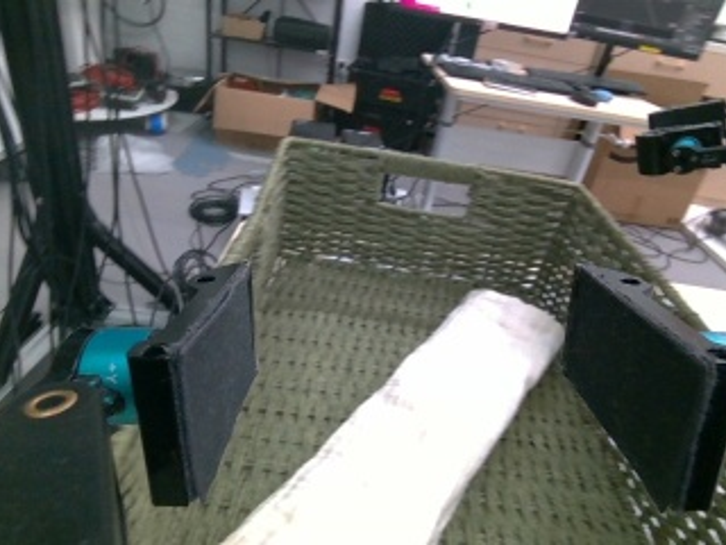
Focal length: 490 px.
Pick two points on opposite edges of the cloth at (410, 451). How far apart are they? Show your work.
Actual size ≈ 7.5 cm
Edge pixels: (363, 405), (458, 499)
Apparent size = √((458 - 363)² + (499 - 405)²) = 134 px
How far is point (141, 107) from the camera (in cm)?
248.3
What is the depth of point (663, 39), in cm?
170.0
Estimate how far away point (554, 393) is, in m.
0.364
